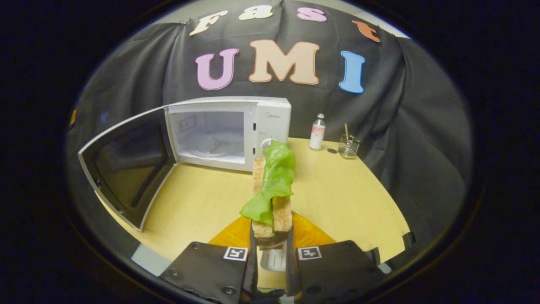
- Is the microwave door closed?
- No, it's open
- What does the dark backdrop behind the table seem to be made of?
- Black fabric
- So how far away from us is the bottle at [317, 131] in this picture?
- The depth is 60.4 cm.
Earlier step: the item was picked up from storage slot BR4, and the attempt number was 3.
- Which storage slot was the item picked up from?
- BR4
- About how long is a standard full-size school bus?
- A full-size school bus is roughly 11 to 12 metres long.
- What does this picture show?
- A gripper holds bread with green lettuce in front of an open white microwave on a light-coloured table, with a bottle and a glass container nearby and colourful letters reading "Fast UMI" on a black backdrop.
